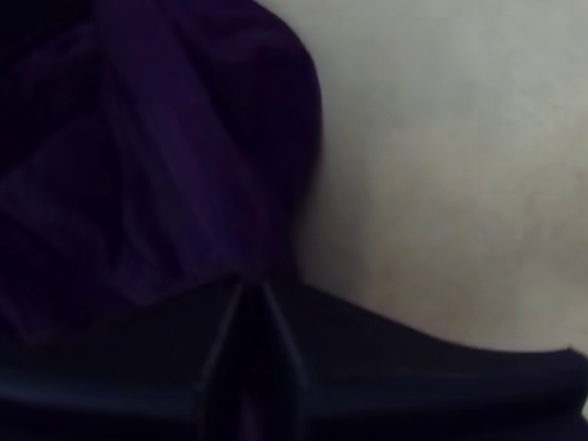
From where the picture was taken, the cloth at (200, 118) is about 0.14 m away.
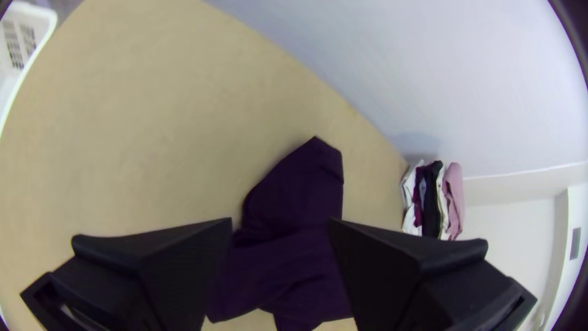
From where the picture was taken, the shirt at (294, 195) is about 0.30 m away.
